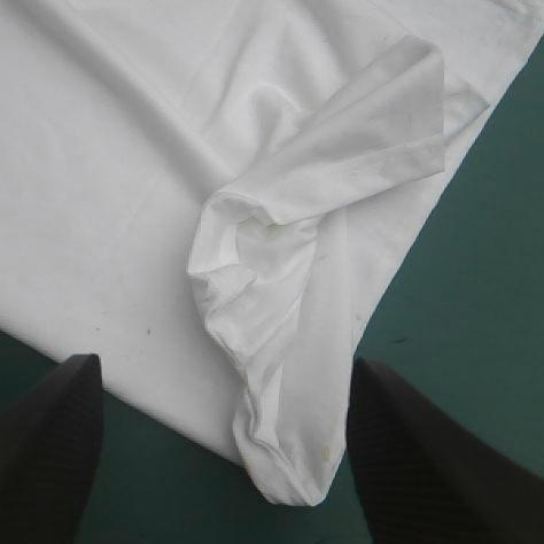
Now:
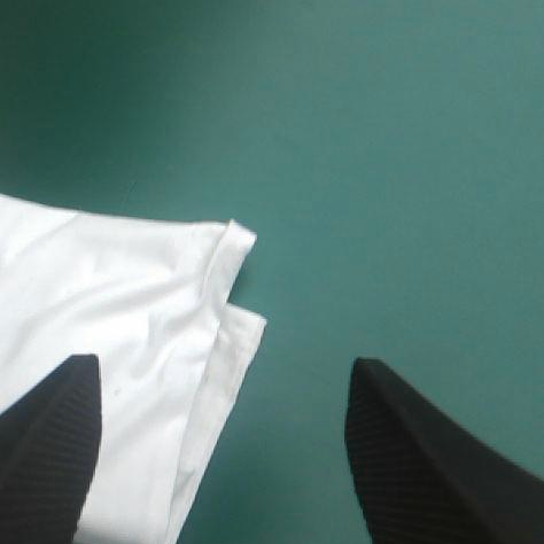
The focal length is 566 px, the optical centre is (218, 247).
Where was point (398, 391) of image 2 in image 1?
on the gripper
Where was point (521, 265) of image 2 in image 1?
out of view
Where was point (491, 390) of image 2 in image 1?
out of view
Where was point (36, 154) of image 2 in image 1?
out of view
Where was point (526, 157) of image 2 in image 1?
out of view
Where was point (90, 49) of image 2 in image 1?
out of view
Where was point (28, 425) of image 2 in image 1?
on the gripper
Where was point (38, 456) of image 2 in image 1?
on the gripper
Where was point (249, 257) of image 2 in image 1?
[519, 78]
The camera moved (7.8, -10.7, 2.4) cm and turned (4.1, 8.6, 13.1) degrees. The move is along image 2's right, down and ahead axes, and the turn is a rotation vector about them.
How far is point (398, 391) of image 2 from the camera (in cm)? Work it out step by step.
Same point in image 1: it moves with the camera, so can't triangulate
Estimated depth ≈ 10.2 cm
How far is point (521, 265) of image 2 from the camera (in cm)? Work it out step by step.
Same point in image 1: out of view, so can't triangulate
Estimated depth ≈ 32.7 cm
